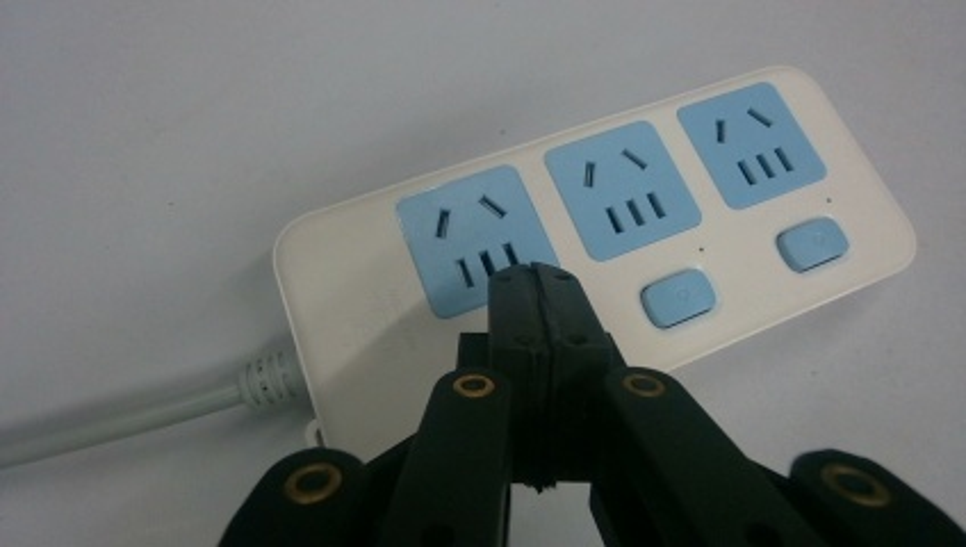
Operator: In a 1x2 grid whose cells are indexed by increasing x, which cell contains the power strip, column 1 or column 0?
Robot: Column 1
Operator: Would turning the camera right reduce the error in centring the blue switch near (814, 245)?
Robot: Yes
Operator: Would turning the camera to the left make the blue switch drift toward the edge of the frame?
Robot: Yes
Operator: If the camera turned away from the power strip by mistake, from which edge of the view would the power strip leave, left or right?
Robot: Right
